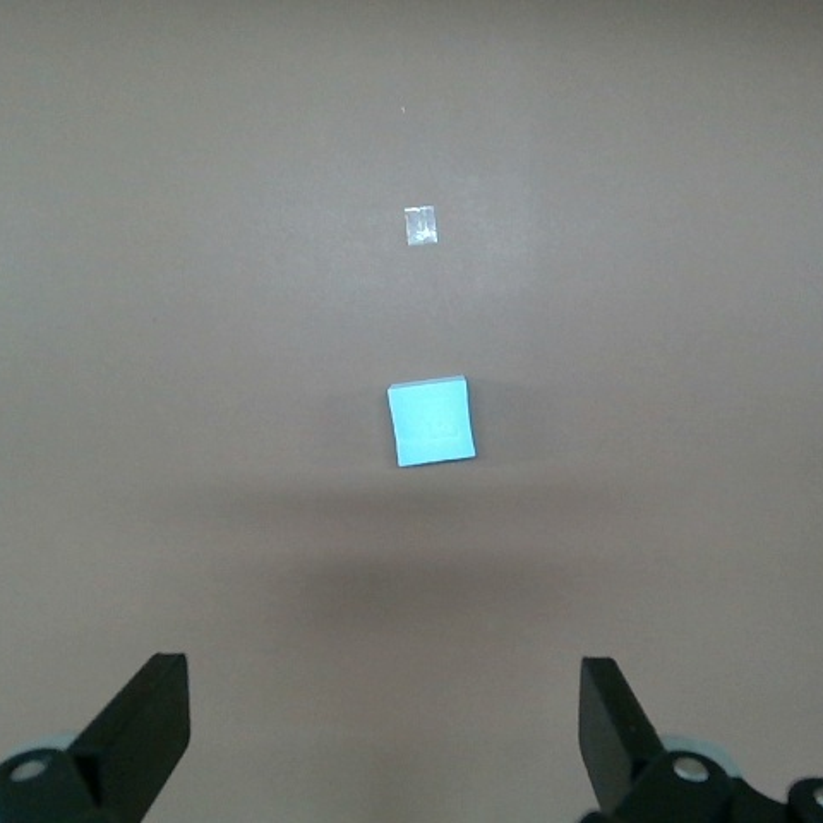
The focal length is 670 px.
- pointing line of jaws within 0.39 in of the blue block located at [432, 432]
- No.
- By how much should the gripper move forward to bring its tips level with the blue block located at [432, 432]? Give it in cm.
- 34.7 cm.
